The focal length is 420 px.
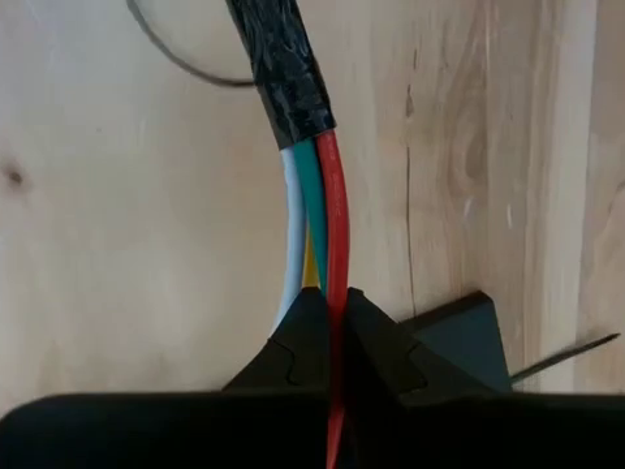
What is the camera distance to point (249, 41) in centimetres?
8.5

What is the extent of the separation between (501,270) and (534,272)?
0.055ft

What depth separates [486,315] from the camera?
0.187 meters

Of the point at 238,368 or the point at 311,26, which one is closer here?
the point at 311,26

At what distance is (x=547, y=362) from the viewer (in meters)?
0.207

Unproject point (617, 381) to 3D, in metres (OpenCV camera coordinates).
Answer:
(0.156, 0.075, 0.219)

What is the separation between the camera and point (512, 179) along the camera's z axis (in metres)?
0.177

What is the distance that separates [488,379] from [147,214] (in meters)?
0.166

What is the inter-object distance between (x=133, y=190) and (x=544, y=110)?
0.163m

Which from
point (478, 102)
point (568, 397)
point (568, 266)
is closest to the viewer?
point (568, 397)

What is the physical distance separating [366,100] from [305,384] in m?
0.122

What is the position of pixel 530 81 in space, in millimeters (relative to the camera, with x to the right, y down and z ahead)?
(85, -60, 168)

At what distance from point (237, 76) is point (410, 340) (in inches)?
4.35

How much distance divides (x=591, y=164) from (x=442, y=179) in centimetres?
6.8

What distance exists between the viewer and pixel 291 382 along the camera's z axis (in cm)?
6.1

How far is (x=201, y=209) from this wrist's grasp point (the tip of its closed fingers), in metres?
0.072

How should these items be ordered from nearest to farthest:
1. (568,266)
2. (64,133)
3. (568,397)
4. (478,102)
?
(568,397)
(64,133)
(478,102)
(568,266)

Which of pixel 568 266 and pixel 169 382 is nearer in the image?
pixel 169 382

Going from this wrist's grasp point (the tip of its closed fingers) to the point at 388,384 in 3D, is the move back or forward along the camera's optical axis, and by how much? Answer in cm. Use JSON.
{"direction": "back", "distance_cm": 4.7}

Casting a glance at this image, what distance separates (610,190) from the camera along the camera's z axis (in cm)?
18.8

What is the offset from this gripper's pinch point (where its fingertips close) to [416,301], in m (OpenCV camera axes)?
(0.038, 0.009, 0.074)

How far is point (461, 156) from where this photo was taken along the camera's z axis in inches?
6.71

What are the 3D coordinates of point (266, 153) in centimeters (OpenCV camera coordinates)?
(-1.7, -3.0, 15.5)

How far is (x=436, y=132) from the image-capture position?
0.543 feet

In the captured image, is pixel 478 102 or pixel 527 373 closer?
pixel 478 102

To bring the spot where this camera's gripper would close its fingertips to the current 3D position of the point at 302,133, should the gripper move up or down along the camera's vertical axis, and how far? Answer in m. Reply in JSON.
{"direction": "up", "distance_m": 0.041}

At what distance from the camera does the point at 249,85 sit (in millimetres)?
148
